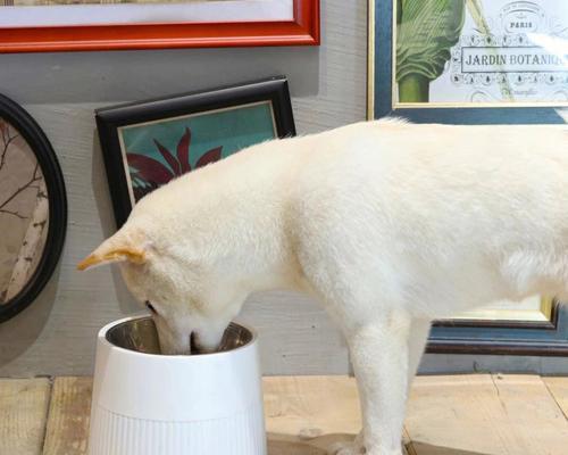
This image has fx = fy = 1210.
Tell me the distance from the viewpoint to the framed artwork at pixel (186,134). 1.75 m.
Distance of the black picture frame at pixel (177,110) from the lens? 1.73 m.
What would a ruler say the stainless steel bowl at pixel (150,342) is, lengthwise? 0.19 m.
